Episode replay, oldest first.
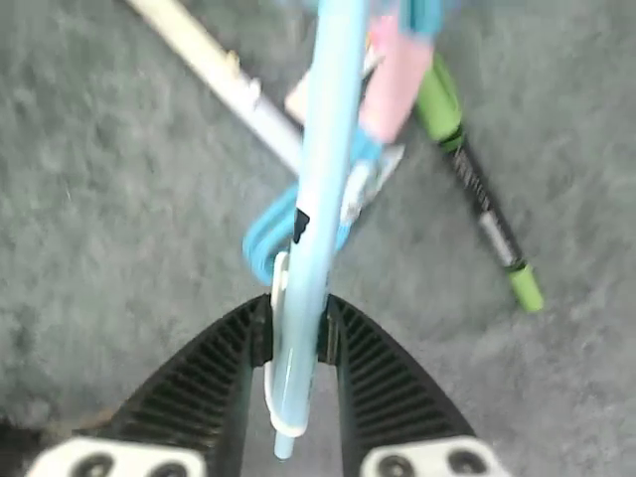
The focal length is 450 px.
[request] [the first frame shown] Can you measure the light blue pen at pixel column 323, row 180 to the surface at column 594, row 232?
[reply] 6.8 in
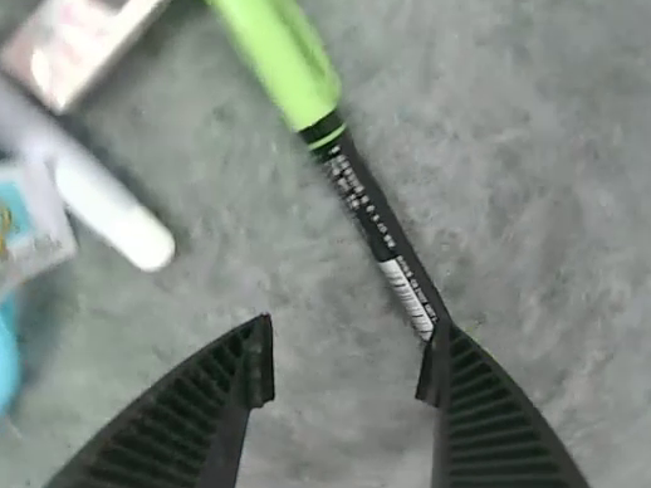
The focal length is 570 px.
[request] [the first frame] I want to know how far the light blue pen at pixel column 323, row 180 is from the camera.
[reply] 4.2 in
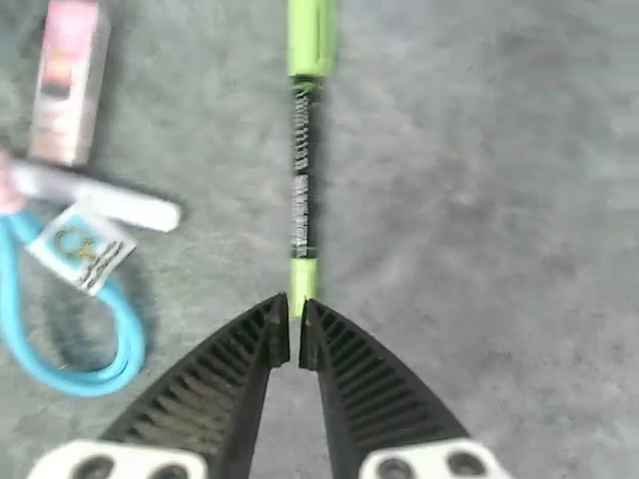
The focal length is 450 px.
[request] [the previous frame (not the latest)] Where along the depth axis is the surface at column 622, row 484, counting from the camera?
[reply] 7.7 in
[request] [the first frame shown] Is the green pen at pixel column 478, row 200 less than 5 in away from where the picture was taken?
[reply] no
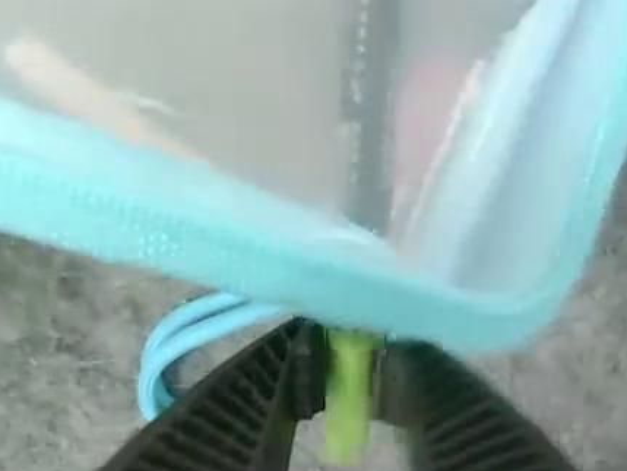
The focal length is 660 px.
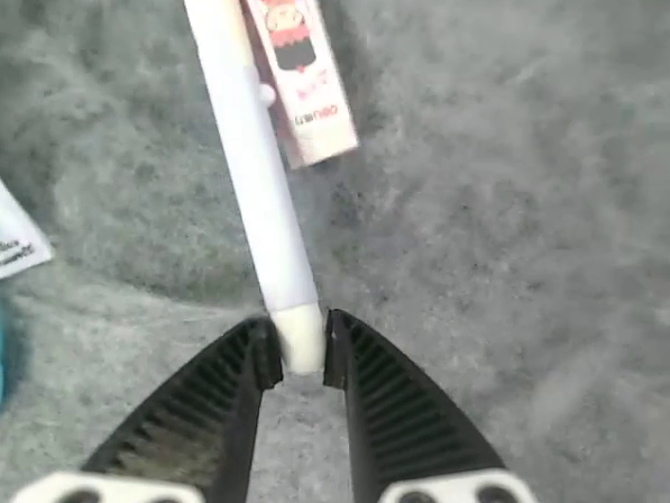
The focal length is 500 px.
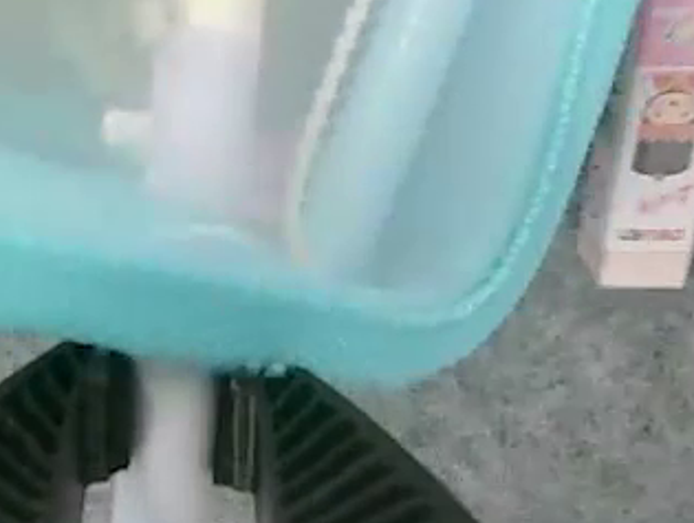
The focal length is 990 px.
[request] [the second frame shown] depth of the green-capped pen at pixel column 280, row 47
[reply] 5.3 in
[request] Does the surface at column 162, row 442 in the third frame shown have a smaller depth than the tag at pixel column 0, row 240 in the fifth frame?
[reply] yes
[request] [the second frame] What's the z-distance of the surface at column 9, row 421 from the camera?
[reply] 5.9 in
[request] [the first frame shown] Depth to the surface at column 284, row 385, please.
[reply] 5.1 in
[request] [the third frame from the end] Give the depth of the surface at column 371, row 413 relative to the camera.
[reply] 5.0 in
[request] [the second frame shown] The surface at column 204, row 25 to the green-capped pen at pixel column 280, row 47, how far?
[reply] 0.8 in
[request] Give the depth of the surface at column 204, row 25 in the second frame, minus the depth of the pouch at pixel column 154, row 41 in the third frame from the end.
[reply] -1.9 in
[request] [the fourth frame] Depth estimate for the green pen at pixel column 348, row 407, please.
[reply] 4.9 in
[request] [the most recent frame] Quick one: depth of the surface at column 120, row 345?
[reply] 4.7 in
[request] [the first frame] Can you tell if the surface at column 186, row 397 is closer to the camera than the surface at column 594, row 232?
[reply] yes
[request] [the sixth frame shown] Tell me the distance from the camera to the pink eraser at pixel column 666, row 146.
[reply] 7.2 in
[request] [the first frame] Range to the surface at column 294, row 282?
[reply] 4.6 in
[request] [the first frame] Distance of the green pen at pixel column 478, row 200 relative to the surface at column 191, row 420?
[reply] 6.4 in
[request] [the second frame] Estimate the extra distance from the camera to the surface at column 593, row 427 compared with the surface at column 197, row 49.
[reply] 1.9 in
